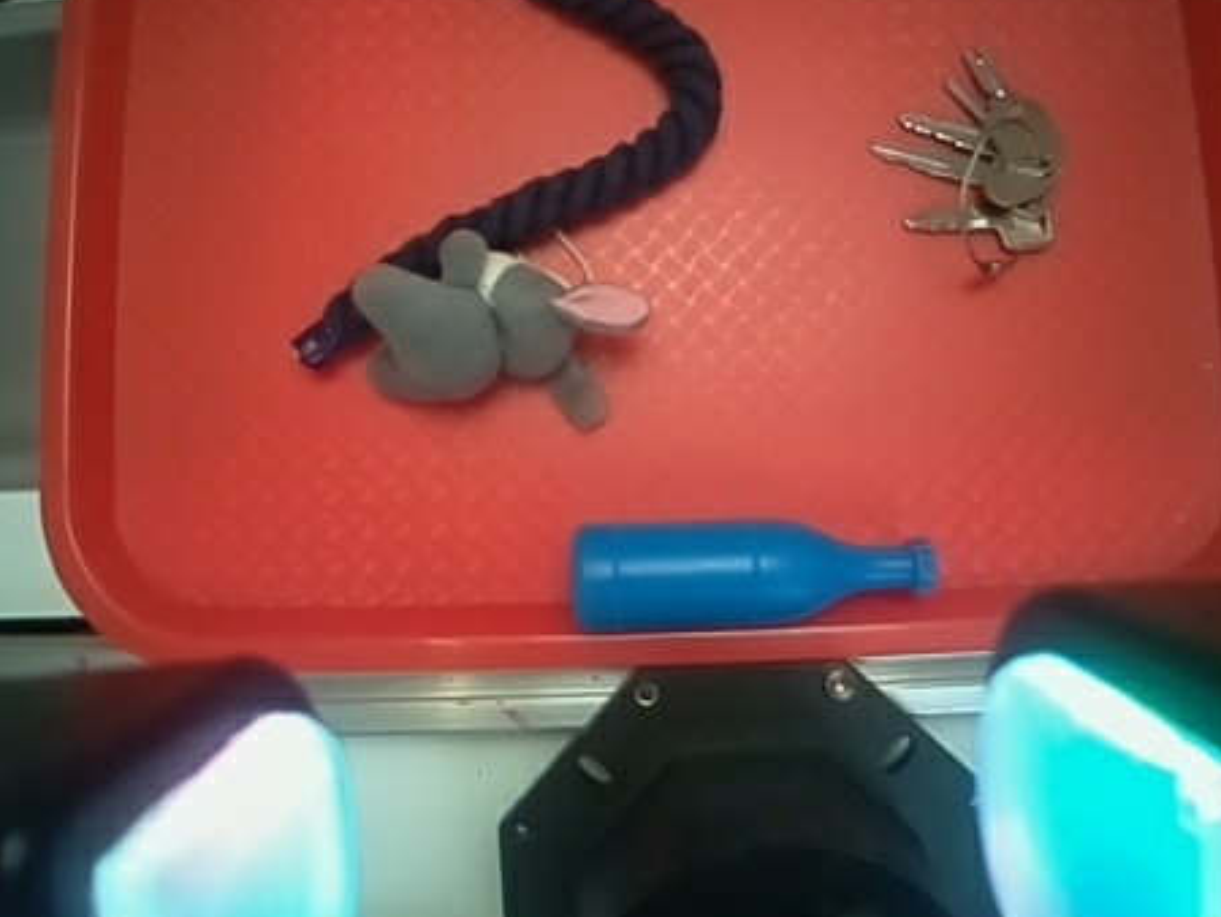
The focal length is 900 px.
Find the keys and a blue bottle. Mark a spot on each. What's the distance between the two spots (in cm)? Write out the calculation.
Keys: at (991, 177), depth: about 30.3 cm
Blue bottle: at (739, 576), depth: about 26.9 cm
Gap across the image: about 15.7 cm
Depth gap = 30.3 - 26.9 = 3.4 cm
Total distance = sqrt(gap across the image^2 + depth gap^2) = sqrt(15.7^2 + 3.4^2) = 16.1 cm
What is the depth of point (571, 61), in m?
0.31
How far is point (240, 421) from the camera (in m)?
0.29
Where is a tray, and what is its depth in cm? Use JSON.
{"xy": [253, 14], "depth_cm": 30.6}
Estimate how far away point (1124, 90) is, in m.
0.31
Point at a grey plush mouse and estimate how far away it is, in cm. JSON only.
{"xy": [465, 329], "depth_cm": 27.7}
